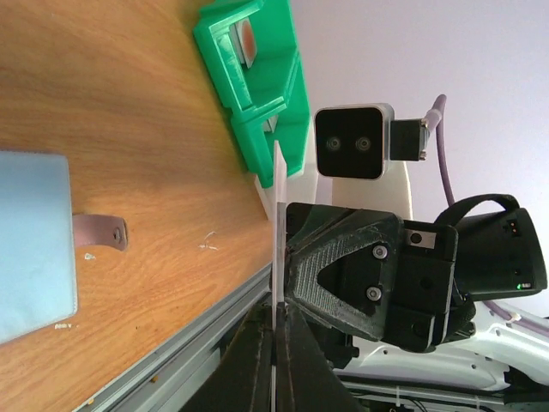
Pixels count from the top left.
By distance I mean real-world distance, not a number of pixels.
Question: What is the distance between pixel (117,317) and pixel (425,72), measured point to point? Round it. Spell it out.
Answer: seventy centimetres

Question: At what distance from the camera does pixel (69,248) appear? Round it. Spell it out.
Answer: nineteen centimetres

Question: Camera-to-pixel (210,70) range? Round it. Spell it out.
Answer: thirty-nine centimetres

Question: Say whether pixel (30,247) is located less than 30 centimetres from the camera that shot this.
Answer: yes

Question: Range to pixel (425,72)? Round it. Spell it out.
Answer: sixty-eight centimetres

Question: Estimate the real-world distance between pixel (135,144) and pixel (165,307). Round it. Spell it out.
Answer: fifteen centimetres

Question: In terms of depth, which comes first from the camera: pixel (117,317) or pixel (165,307)?
Answer: pixel (117,317)

